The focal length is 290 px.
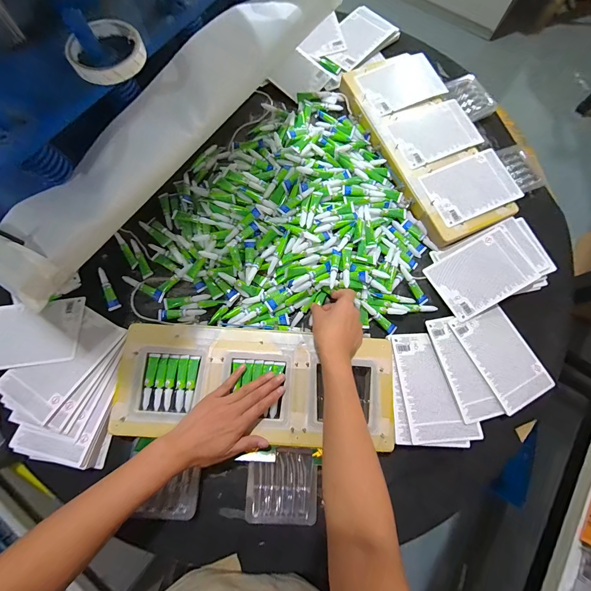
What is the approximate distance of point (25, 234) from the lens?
0.37 meters

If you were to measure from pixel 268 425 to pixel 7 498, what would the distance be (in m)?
0.58

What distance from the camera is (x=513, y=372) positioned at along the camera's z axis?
1.628ft

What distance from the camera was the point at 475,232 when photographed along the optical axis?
0.55 metres

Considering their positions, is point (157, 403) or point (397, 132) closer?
point (157, 403)

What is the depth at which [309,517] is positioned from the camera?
430mm

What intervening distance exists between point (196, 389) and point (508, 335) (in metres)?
0.54

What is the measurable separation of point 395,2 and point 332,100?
211.6cm

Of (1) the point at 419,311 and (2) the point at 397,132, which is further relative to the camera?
(2) the point at 397,132

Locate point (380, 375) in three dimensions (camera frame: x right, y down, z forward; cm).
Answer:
(13.4, 12.7, 46.9)

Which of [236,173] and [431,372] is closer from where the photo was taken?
[431,372]

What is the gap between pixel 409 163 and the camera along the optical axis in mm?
571

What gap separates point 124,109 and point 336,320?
42.1cm

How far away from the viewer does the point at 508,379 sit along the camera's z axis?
48.8cm

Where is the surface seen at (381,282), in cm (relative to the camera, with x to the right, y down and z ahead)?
(15.3, -2.3, 52.7)

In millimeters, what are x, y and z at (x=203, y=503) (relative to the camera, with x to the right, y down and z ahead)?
(-142, 320, 454)

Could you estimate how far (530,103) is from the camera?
1642mm

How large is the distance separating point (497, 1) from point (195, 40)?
6.968 feet

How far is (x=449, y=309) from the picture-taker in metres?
0.53

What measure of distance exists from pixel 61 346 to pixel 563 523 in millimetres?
858

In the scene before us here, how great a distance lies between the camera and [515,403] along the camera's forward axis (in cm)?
47.3
